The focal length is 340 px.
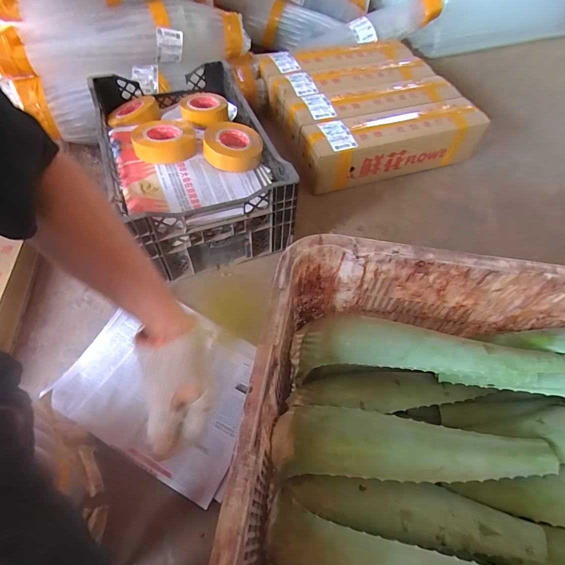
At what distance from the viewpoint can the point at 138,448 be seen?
636 mm

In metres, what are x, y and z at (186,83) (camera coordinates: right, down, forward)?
(-0.299, -0.621, 1.058)

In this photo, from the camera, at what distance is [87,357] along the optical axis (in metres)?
0.73

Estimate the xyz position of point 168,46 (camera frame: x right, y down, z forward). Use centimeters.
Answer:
(-35.2, -72.6, 104.5)

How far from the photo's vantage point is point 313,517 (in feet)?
1.35

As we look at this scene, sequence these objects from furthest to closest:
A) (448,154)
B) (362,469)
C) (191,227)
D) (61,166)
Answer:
(448,154)
(191,227)
(362,469)
(61,166)

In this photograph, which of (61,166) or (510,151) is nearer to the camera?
(61,166)

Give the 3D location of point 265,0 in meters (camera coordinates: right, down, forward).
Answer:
(-0.071, -1.193, 1.435)

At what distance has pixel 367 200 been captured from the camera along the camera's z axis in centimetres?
109.2

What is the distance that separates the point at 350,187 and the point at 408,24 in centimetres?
90.6

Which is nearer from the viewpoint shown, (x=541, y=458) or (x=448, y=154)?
(x=541, y=458)

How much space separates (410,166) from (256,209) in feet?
2.13

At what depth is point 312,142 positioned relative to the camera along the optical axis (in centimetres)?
100.2

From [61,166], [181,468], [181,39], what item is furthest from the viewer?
[181,39]

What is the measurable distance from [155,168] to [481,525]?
2.936ft

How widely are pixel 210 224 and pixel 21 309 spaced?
20.16 inches

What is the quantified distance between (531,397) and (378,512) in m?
0.31

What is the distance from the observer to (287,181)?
2.440ft

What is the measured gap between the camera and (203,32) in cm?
108.1

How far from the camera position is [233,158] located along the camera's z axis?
815mm

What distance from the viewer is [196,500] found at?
0.59 meters

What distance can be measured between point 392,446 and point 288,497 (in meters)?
0.15

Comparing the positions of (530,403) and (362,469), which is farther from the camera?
(530,403)
